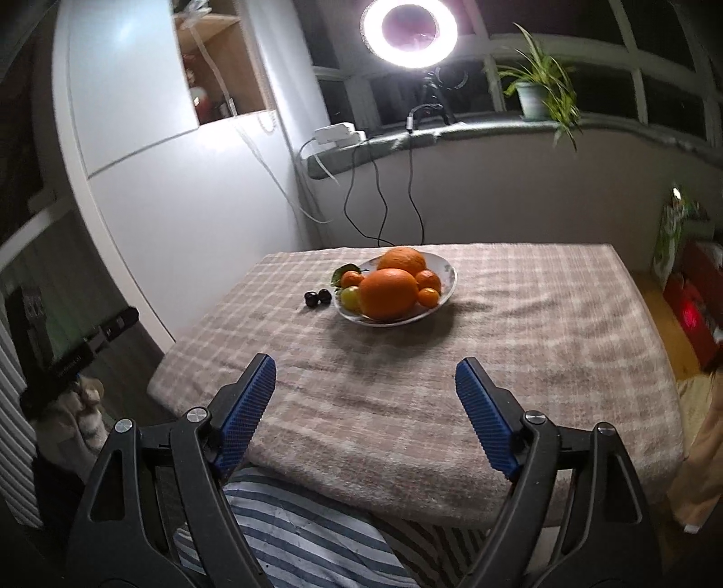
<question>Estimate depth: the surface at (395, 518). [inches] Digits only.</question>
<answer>7.1</answer>
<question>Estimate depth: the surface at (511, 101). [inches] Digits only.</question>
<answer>39.9</answer>
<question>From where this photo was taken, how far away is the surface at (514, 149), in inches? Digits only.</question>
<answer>22.8</answer>
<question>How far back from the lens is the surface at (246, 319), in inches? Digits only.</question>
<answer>19.0</answer>
